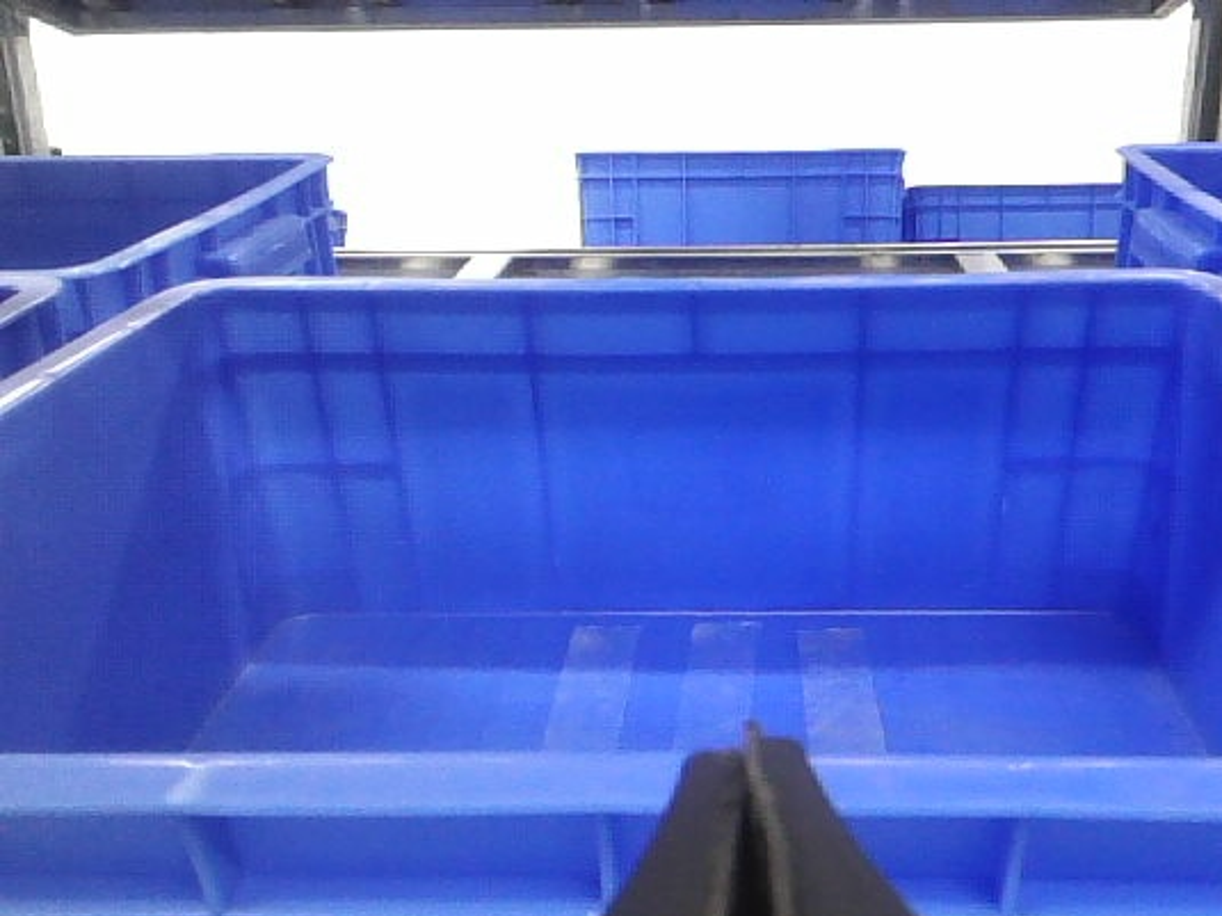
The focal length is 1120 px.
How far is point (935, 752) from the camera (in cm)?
41.8
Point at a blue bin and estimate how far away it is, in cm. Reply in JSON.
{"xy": [394, 581], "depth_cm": 50.6}
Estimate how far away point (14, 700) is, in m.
0.337
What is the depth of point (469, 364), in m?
0.460
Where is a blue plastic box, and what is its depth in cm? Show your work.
Pixel: (642, 199)
Edge pixels: (581, 200), (901, 196)
Apparent size = √((901 − 581)² + (200 − 196)²) = 320 px
Physical size ≈ 36.9 cm
Depth = focal length × physical size ÷ apparent size = 1120 × 36.9 ÷ 320 = 129.2 cm
